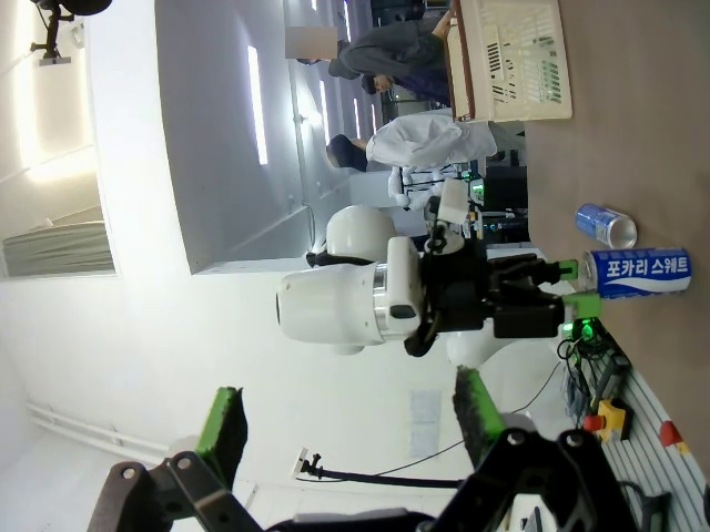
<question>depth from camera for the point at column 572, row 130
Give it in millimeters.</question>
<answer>Approx. 650 mm</answer>
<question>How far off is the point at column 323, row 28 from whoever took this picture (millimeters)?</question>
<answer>Approx. 1927 mm</answer>
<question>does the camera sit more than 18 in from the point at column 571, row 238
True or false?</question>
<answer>True</answer>
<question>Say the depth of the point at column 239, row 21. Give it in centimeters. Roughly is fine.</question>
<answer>Approx. 278 cm</answer>
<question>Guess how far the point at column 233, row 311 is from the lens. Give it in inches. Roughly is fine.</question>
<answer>Approx. 89 in</answer>
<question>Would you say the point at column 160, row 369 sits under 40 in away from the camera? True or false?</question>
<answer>False</answer>
